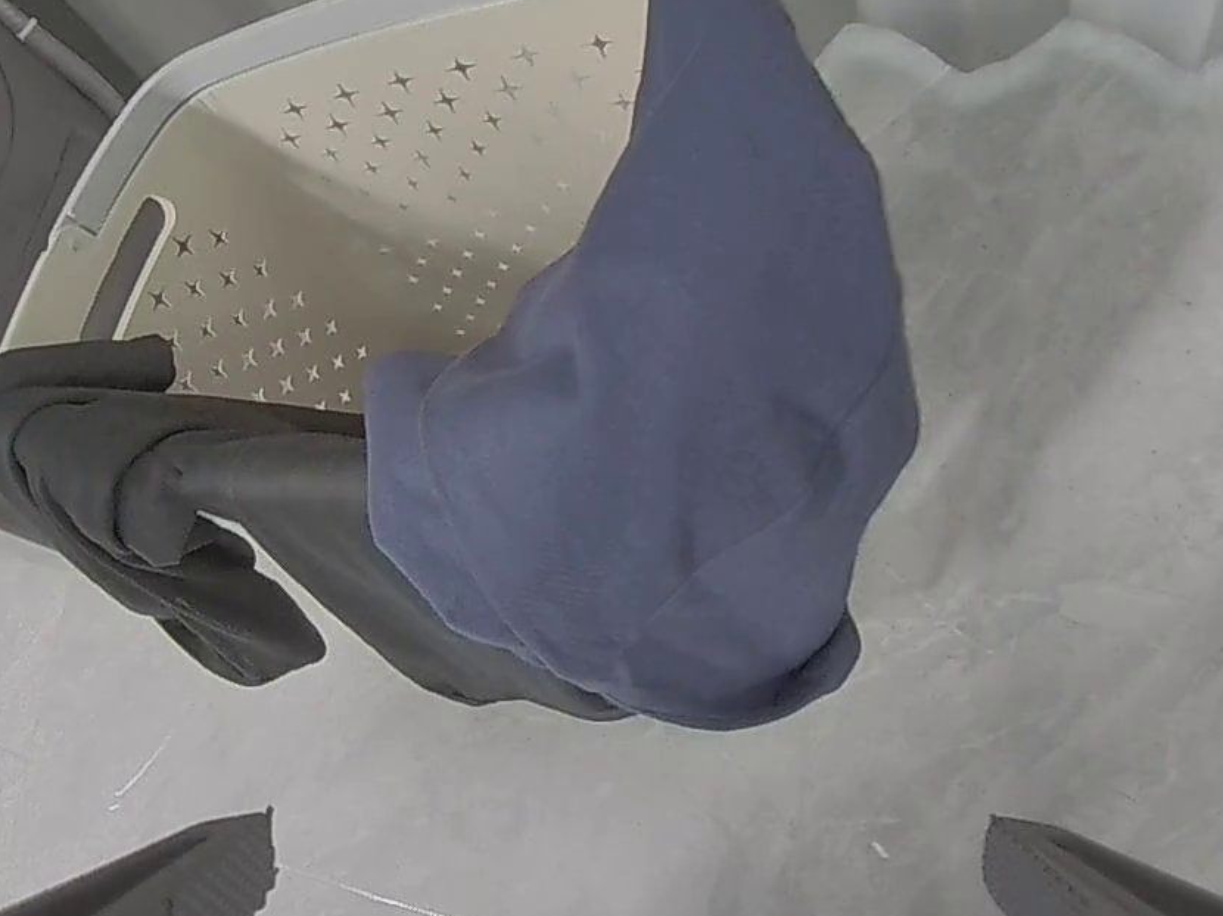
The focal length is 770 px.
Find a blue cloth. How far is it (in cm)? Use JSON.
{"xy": [631, 494], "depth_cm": 19.9}
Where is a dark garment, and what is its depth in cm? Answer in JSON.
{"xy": [111, 463], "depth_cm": 29.0}
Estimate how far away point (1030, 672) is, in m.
0.452
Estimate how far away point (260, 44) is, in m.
0.389
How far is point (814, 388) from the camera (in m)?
0.203
